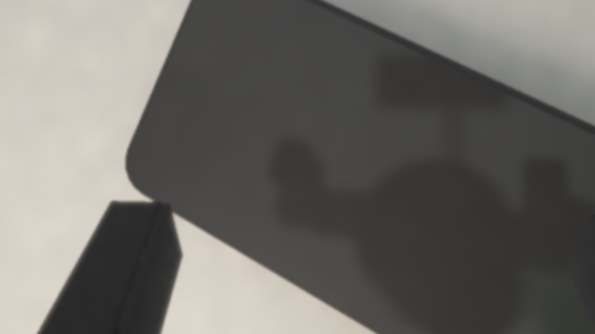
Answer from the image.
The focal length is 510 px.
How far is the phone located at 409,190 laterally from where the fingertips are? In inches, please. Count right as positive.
+0.5
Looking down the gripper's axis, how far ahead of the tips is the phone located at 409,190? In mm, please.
30
